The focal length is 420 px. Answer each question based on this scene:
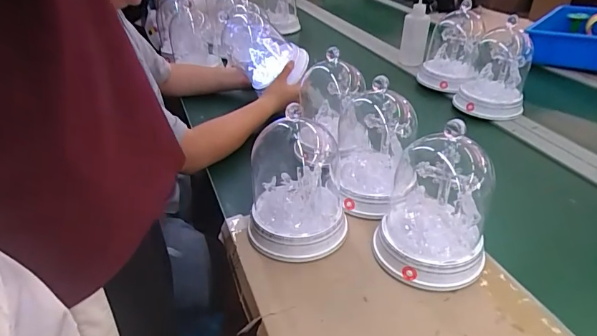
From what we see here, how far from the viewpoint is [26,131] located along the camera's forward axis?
32.0 cm

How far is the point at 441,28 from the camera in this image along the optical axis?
3.562ft

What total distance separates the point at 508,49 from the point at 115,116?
0.860 meters

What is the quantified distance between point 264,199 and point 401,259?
233 mm

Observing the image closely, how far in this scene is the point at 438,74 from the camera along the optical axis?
1102 millimetres

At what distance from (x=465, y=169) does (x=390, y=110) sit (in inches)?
6.88

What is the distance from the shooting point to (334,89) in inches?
32.66

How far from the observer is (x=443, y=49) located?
1.109 metres

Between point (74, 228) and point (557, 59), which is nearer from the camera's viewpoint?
point (74, 228)

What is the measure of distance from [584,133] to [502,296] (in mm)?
817

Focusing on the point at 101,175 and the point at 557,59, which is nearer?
the point at 101,175

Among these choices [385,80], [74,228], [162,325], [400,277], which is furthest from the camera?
[385,80]

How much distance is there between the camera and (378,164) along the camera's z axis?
71.8 centimetres

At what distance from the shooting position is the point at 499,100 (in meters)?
0.948

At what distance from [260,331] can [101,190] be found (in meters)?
0.265

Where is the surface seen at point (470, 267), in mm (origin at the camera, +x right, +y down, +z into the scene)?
(226, 130, 540)

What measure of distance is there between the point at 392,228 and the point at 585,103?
80.8 cm

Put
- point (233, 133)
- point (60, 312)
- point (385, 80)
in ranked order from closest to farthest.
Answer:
point (60, 312)
point (385, 80)
point (233, 133)

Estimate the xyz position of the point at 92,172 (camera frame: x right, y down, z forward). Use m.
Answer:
(-0.180, 0.004, 0.361)

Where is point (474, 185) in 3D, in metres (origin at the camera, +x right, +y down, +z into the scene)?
(0.220, 0.022, 0.522)

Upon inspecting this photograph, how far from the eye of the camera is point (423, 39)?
1.263 m

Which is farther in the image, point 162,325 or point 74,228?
point 162,325

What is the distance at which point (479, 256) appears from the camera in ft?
1.784
